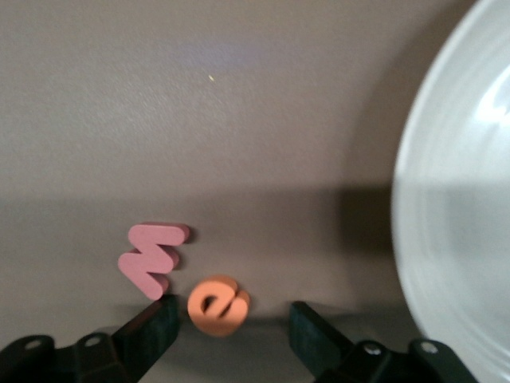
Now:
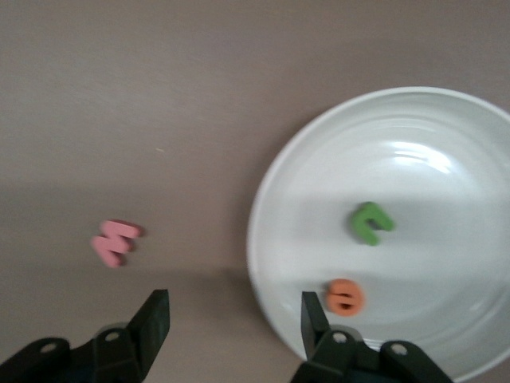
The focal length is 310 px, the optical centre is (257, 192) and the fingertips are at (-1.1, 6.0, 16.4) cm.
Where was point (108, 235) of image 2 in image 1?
[141, 248]
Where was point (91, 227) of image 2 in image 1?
[116, 241]
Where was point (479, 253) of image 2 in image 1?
out of view
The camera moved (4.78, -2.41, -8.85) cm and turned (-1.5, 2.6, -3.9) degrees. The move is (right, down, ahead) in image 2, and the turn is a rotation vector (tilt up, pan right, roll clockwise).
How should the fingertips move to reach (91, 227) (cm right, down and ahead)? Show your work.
Match in image 1: (116, 241)
Lens distortion: small
With the camera's turn undone = (116, 241) rotated by (1.5, -2.6, 3.9) degrees = (96, 223)
Disparity in x = 96 - 91 = 5 px, too small to triangulate
Estimated depth ~ 22.8 cm
Right of the camera = (x - centre x) * depth / focal length = (91 - 257) * 22.8 / 310 = -12.2 cm
Down from the camera = (y - centre y) * depth / focal length = (227 - 192) * 22.8 / 310 = 2.6 cm
Offset = (right, down, depth) - fingertips = (-12.2, 2.6, 22.8) - (-1.1, 6.0, 16.4) = (-11.1, -3.4, 6.4) cm
Would closing now pinch that exact spot? no
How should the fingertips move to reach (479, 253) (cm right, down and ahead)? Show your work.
Match in image 1: out of view, so can't triangulate
Estimated depth ~ 21.1 cm
Right of the camera ~ 15.4 cm
Down from the camera ~ 4.2 cm
Offset = (right, down, depth) - fingertips = (15.4, 4.2, 21.1) - (-1.1, 6.0, 16.4) = (16.5, -1.8, 4.7) cm
Would closing now pinch that exact spot? no
